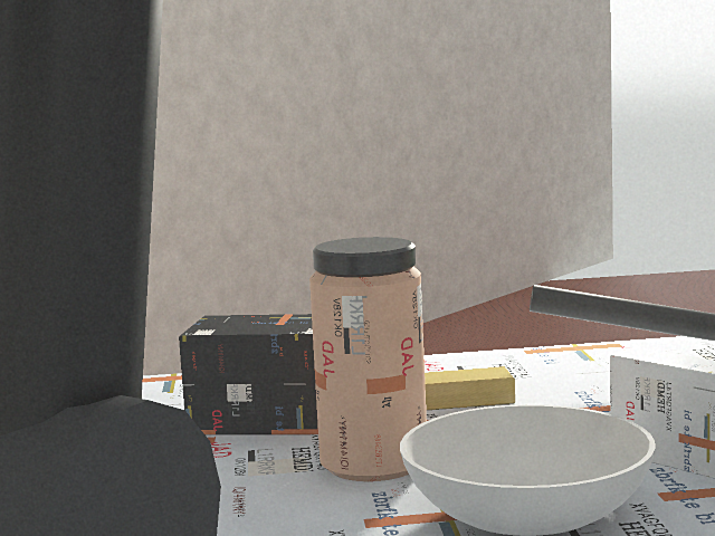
Measured point to point, the jar located at x=366, y=354 and the surface at x=432, y=446 are 7 centimetres apart.
The surface at x=6, y=411 lies at roughly 45 centimetres from the camera.
Relative to the camera, the jar located at x=366, y=354 sits at a depth of 74 centimetres.
The camera sees the block located at x=469, y=388 at a depth of 90 centimetres.
From the block located at x=469, y=388 to the box located at x=250, y=374 it is 17 centimetres.
The distance between the camera and the box located at x=250, y=374 comes out to 86 centimetres.
